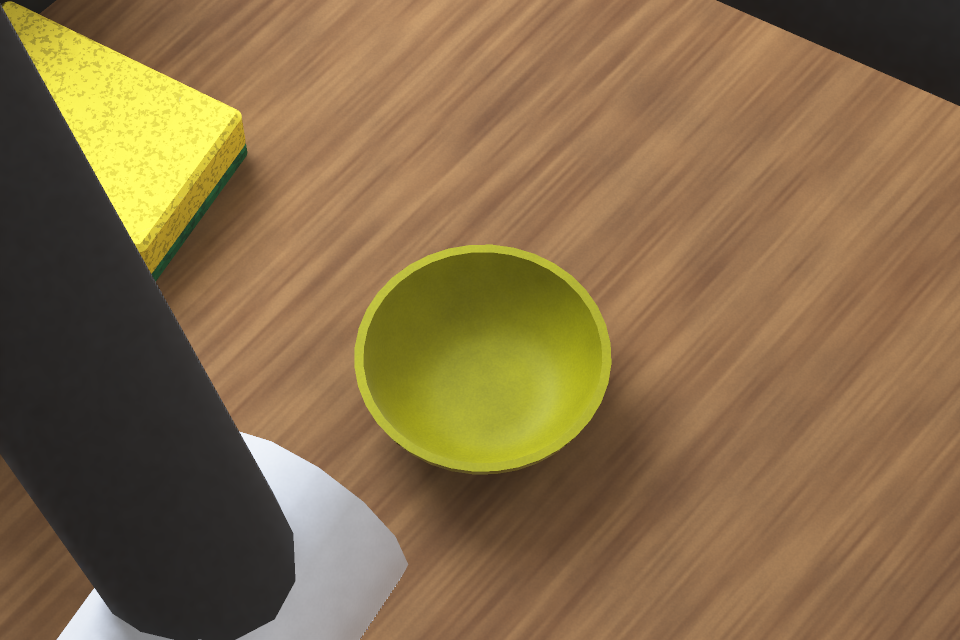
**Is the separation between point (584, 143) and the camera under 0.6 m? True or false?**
false

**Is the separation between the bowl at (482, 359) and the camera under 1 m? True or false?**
true

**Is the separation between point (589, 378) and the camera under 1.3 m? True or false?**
true

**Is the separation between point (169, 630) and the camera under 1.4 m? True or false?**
true

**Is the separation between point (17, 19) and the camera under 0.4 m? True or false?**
false

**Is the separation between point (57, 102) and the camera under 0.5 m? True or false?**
false

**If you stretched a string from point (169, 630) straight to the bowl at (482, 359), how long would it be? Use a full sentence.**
The straight-line distance between point (169, 630) and the bowl at (482, 359) is 0.248 m.

